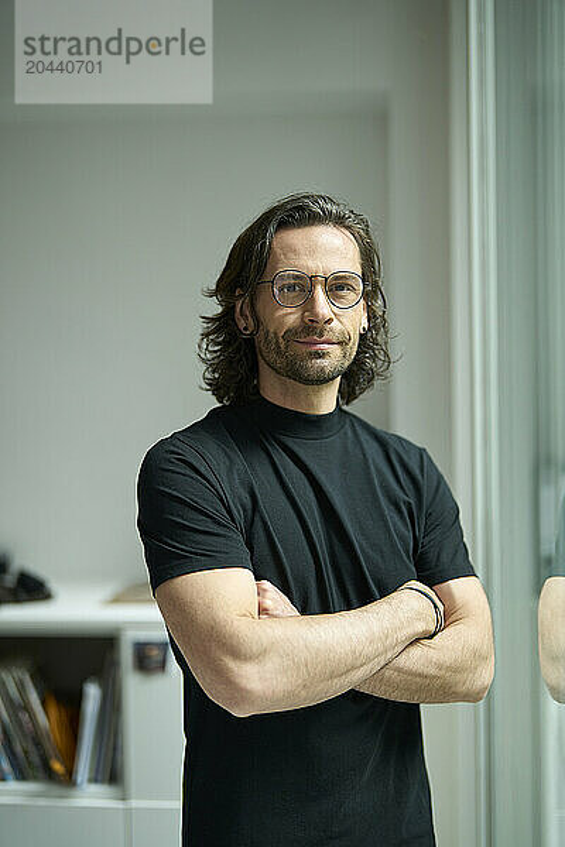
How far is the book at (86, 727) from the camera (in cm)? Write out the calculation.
Opposite edges: (93, 679), (80, 788)
Actual size ≈ 25.2 cm
Size in pixels = √((93 − 80)² + (788 − 679)²) = 110 px
Focal length ≈ 990 px
Depth = focal length × actual size / size in pixels = 990 × 25.2 / 110 = 226.8 cm
